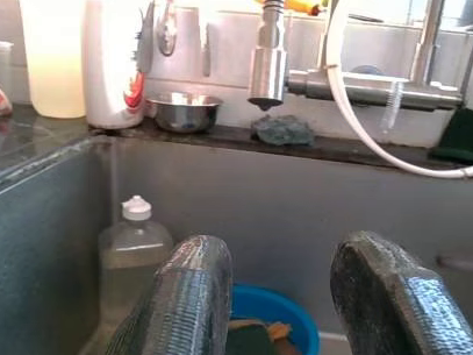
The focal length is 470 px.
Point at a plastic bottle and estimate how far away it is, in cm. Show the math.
Location: (113, 22)
Edge pixels: (81, 46), (137, 44)
Apparent size = sqrt((137 - 81)**2 + (46 - 44)**2) = 56 px
Actual size ~ 5.8 cm
Depth = focal length * actual size / apparent size = 470 * 5.8 / 56 = 48.7 cm
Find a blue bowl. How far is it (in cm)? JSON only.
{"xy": [260, 303], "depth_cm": 55.0}
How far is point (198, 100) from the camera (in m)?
0.538
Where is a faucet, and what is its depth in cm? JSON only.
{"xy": [423, 93], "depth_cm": 47.0}
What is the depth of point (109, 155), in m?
0.513
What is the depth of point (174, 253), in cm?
8.9
